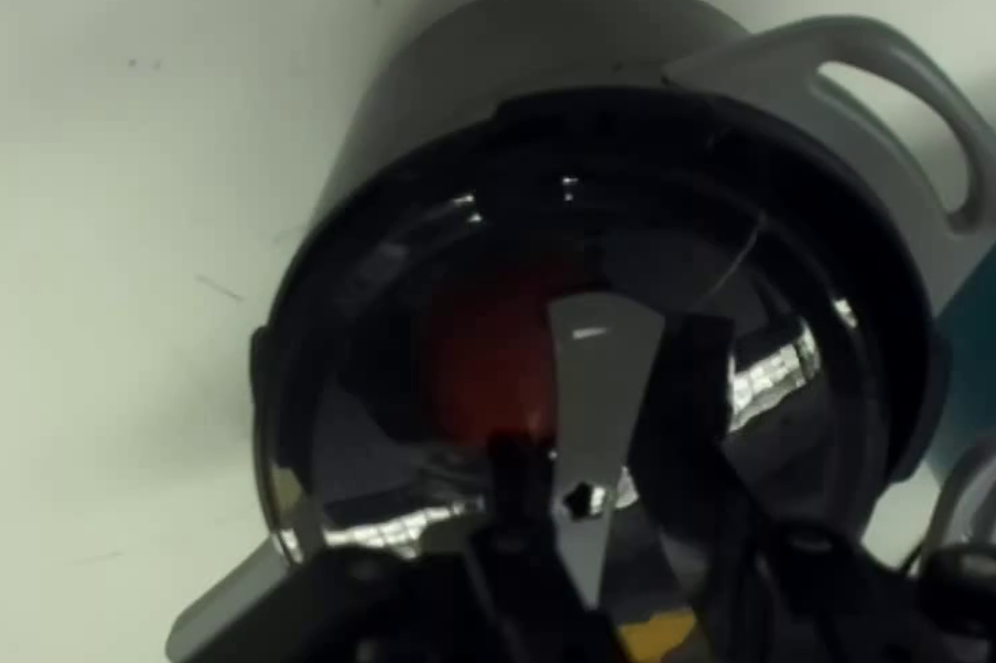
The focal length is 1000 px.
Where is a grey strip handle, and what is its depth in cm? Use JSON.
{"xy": [764, 69], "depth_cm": 14.4}
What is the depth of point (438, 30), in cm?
21.9
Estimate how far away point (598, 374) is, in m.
0.157
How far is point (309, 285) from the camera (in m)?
0.163
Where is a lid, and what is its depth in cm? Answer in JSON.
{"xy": [624, 192], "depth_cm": 14.9}
